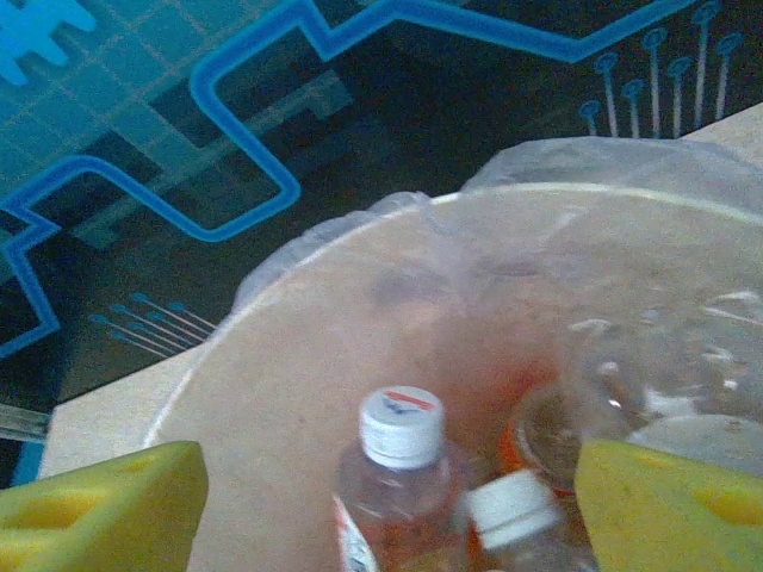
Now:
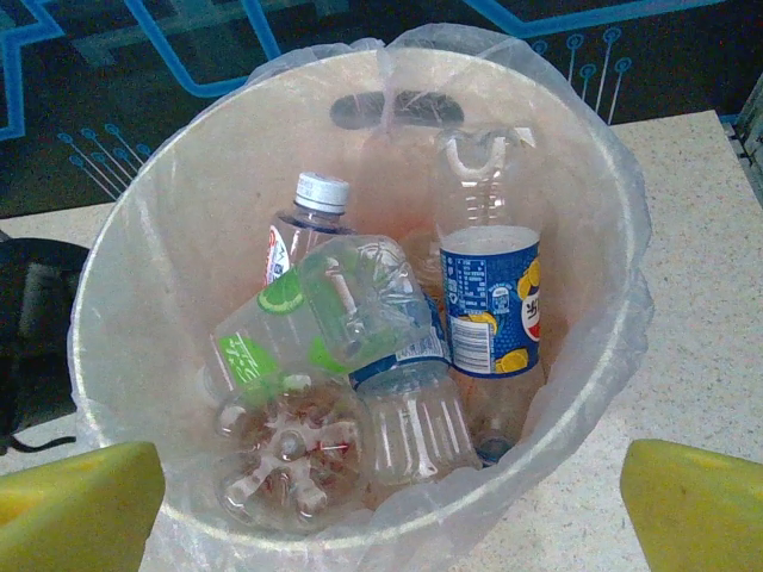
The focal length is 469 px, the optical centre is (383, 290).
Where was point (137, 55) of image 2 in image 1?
[139, 223]
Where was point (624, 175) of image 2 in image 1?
out of view
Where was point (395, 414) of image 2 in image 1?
out of view
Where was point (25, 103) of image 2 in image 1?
[49, 299]
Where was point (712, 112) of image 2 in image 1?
out of view
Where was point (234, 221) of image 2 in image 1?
[278, 468]
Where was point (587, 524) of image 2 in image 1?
out of view
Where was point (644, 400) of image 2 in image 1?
out of view
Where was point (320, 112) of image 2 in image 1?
[354, 302]
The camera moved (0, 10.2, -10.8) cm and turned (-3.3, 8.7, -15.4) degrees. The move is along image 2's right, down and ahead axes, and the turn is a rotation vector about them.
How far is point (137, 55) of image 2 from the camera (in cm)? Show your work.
In image 1: (139, 223)
Lens distortion: small
With the camera's turn undone = (139, 223) rotated by (3.3, -8.7, 15.4) degrees = (71, 108)
Disparity in x = 71 - 137 = -66 px
Pixels from centre = 71 - 383 = -312 px
Depth = (focal length × move right - pixels from centre × move ahead) / disparity = (469 × 0 - (-312) × (-10.8)) / (-66) = (0 - 3369.6) / (-66) = -3369.6 / (-66) = 51.1 cm
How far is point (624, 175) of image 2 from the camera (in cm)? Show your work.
In image 1: out of view, so can't triangulate
Estimated depth ≈ 19.1 cm
